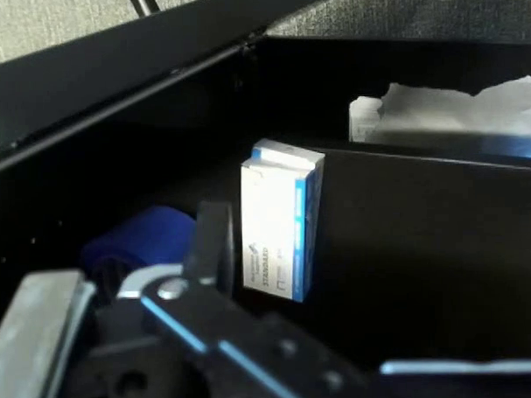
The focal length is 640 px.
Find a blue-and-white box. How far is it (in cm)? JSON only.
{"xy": [271, 229], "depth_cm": 51.7}
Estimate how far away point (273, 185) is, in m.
0.500
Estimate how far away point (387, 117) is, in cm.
82.5
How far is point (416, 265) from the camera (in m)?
0.509
